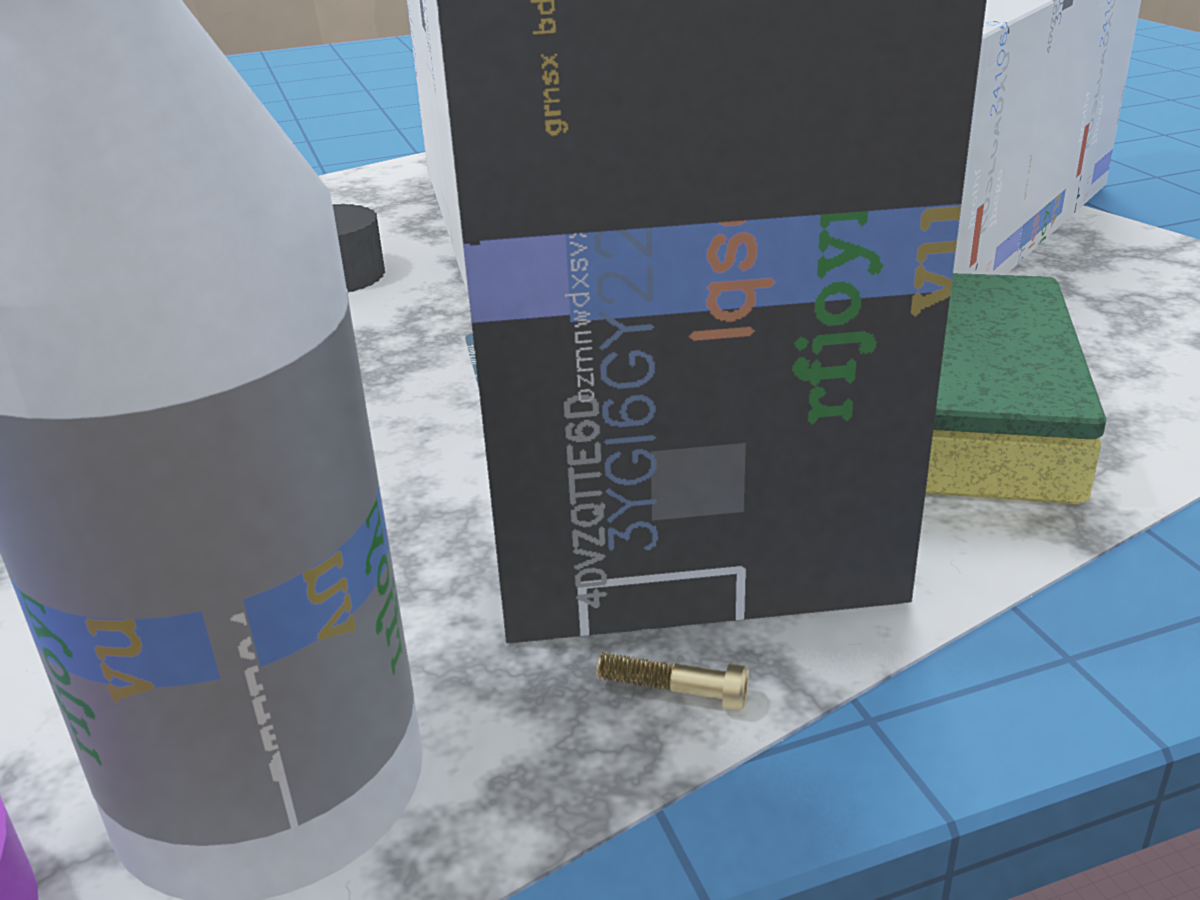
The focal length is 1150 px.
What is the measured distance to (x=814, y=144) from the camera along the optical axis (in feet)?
0.677

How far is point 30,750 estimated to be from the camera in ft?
0.775

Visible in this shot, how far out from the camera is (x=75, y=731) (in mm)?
191

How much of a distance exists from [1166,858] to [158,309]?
4.199 feet

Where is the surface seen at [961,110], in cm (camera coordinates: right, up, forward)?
(6.5, 6.1, 20.6)

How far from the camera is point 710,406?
23.2cm

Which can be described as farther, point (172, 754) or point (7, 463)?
point (172, 754)

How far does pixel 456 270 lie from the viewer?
0.450 metres

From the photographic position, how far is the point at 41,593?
0.172 metres

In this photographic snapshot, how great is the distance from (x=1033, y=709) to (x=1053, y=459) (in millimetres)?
77

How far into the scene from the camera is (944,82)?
0.667 ft

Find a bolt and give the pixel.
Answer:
(678, 678)

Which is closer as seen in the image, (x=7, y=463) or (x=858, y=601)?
(x=7, y=463)

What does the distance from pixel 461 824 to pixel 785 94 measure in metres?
0.145

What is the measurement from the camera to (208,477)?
161 mm

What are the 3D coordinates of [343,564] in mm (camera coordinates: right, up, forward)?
(-41, -18, 184)

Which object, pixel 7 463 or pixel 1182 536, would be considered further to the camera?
pixel 1182 536

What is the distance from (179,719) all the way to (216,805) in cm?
1.9
